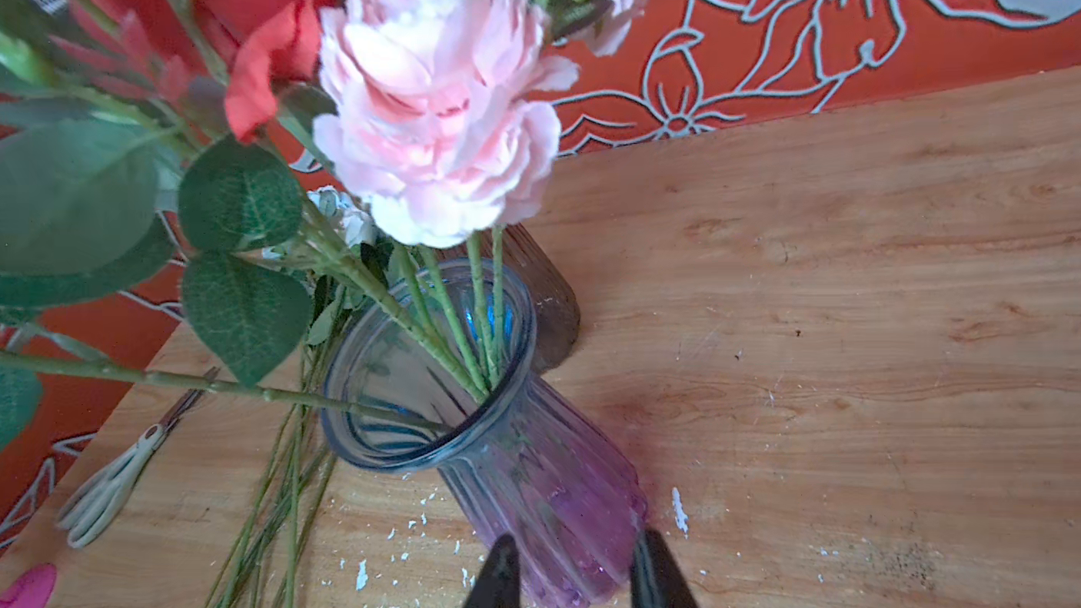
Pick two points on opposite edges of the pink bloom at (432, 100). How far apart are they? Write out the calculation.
Real size ~ 5.6 cm
Edges: (330, 95), (551, 107)
Size in pixels = sqrt((551 - 330)**2 + (107 - 95)**2) = 221 px
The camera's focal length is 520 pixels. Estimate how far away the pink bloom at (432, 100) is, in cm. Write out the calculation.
Distance from the camera = focal length * real size / size in pixels = 520 * 5.6 / 221 = 13.2 cm
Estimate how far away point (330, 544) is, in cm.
43.4
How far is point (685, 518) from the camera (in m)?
0.36
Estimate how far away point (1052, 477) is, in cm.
30.3
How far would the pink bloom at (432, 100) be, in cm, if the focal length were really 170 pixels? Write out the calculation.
Distance from the camera = focal length * real size / size in pixels = 170 * 5.6 / 221 = 4.3 cm
